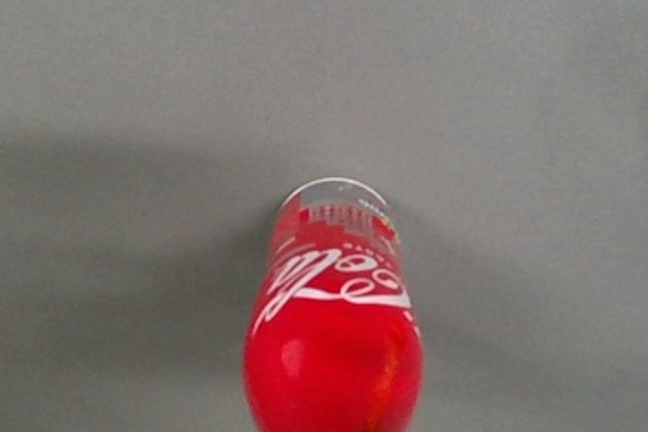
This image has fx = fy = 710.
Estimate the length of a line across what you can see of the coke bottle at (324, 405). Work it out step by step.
Actual span ≈ 4.2 cm
Opposite edges: (249, 405), (416, 405)
Span in the image = 416 − 249 = 167 px
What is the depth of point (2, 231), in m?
0.31
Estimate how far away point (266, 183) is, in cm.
29.7
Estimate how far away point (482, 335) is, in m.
0.32
